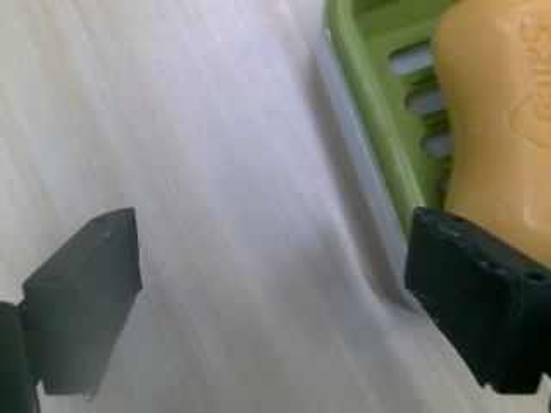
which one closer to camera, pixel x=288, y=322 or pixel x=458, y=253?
The nearer one is pixel x=458, y=253.
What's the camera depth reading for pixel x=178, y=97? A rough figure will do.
Its depth is about 6 inches.
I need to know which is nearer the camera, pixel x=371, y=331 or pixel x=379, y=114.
pixel x=379, y=114
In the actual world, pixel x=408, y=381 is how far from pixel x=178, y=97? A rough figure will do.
Looks like 6 inches.
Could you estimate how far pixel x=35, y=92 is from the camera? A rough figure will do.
6 inches, roughly.
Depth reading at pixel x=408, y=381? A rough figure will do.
Around 6 inches.
